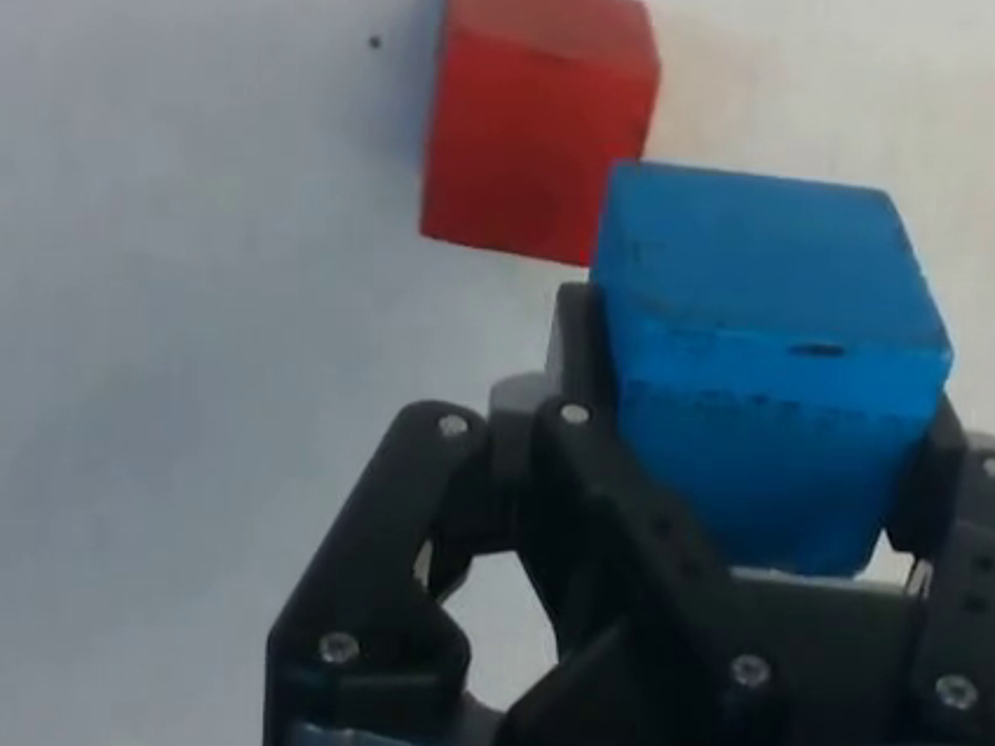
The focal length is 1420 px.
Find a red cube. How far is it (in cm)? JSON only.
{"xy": [547, 80], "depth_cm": 31.2}
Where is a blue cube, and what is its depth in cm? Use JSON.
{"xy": [782, 350], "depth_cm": 18.8}
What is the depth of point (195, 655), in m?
0.487
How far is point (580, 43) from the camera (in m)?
0.316
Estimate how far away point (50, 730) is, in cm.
50.7
